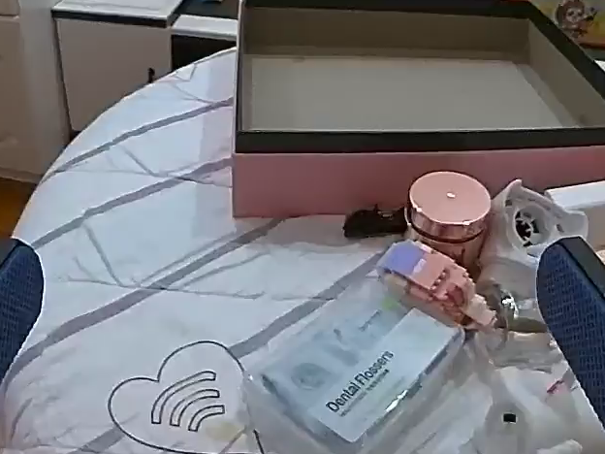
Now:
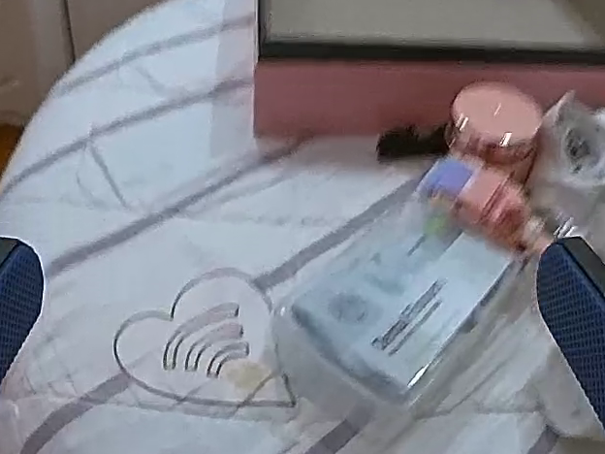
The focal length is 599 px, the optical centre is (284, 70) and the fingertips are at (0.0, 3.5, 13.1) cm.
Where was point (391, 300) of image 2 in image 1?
[346, 368]
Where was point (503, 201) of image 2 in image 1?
[449, 281]
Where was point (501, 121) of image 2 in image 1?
[453, 207]
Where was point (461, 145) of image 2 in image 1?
[416, 228]
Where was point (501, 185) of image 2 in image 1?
[448, 266]
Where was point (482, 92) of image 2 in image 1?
[436, 181]
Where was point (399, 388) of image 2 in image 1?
[349, 445]
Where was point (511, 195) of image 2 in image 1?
[457, 275]
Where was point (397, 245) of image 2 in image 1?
[354, 320]
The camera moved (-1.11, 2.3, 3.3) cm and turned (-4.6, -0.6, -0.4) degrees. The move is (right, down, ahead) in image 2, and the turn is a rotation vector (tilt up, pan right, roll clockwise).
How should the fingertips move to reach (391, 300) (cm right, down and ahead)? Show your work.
Match in image 1: (346, 368)
Lens distortion: large, but it has little effect on this depth
Corrected for the turn = (346, 368) rotated by (4.6, 0.6, 0.4) degrees = (348, 311)
Parallax in x = 348 - 391 = -43 px
Pixels from centre = 348 - 284 = 64 px
Depth = (focal length * move right - pixels from centre * move ahead) / parallax = (599 * (-1.11) - 64 * 3.3) / (-43) = (-664.89 - 211.2) / (-43) = -876.09 / (-43) = 20.4 cm
Right of the camera ≈ 3.9 cm
Down from the camera ≈ 8.4 cm
From the fingertips = (right, down, depth) - fingertips = (3.9, 8.4, 20.4) - (0.0, 3.5, 13.1) = (3.9, 4.9, 7.3) cm
Between the fingers? no
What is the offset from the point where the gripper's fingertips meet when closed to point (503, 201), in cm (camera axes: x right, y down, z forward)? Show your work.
Match in image 1: (449, 281)
Lens distortion: large, but it has little effect on this depth
Corrected for the turn = (449, 281) rotated by (4.6, 0.6, 0.4) degrees = (450, 230)
Parallax in x = 450 - 503 = -53 px
Pixels from centre = 450 - 284 = 166 px
Depth = (focal length * move right - pixels from centre * move ahead) / parallax = (599 * (-1.11) - 166 * 3.3) / (-53) = (-664.89 - 547.8) / (-53) = -1212.69 / (-53) = 22.9 cm
Right of the camera ≈ 8.9 cm
Down from the camera ≈ 5.3 cm
From the fingertips = (right, down, depth) - fingertips = (8.9, 5.3, 22.9) - (0.0, 3.5, 13.1) = (8.9, 1.8, 9.8) cm
Between the fingers? no
